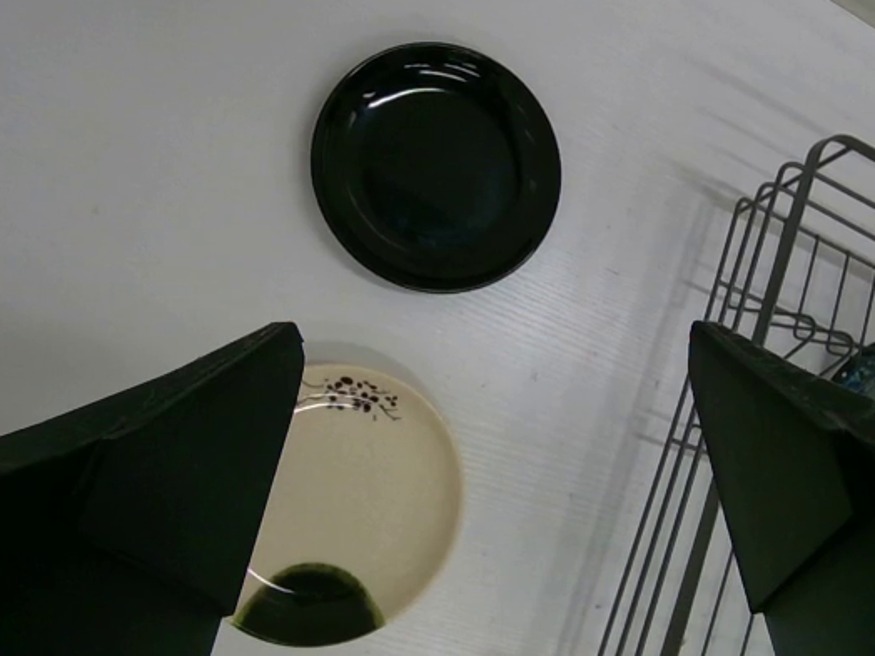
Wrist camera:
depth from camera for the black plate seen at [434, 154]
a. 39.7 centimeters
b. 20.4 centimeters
a.
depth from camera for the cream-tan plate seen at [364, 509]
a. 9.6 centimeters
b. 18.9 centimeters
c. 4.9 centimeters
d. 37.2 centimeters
d.
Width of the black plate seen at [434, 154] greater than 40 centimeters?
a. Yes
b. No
b.
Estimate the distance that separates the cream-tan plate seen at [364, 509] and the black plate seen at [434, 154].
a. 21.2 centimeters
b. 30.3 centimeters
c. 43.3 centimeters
a.
